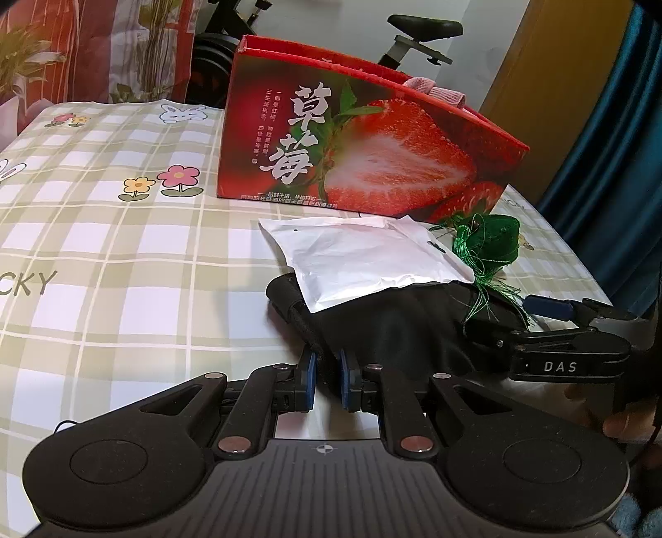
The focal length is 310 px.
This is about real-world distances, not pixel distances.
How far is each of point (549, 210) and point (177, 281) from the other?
989 mm

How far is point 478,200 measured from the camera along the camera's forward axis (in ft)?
1.016

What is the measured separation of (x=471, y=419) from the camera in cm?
6.4

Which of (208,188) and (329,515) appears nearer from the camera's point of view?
(329,515)

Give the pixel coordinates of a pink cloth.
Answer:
(435, 93)

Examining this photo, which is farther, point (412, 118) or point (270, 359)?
point (412, 118)

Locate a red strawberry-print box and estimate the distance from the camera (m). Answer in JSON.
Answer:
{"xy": [352, 141], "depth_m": 0.233}

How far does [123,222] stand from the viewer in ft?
0.646

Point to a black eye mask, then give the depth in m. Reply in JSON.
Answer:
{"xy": [393, 327], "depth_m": 0.176}

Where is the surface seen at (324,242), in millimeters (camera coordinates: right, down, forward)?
(-1, -27, 221)

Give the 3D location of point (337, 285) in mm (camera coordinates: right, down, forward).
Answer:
(7, 3, 181)

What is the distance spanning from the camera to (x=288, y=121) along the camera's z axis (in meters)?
0.210

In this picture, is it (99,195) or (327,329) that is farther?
(99,195)

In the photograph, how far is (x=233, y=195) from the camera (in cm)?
25.0

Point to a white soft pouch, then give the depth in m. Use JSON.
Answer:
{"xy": [364, 257], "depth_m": 0.211}

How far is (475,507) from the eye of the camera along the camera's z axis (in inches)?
1.50

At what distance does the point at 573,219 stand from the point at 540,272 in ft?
2.046

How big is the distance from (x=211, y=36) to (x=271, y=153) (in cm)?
93.9

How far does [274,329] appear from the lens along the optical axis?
0.178 meters

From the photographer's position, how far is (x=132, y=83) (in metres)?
0.527

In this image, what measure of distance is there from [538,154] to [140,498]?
0.976 meters

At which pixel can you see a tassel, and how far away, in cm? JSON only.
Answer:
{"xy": [495, 244], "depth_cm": 25.9}
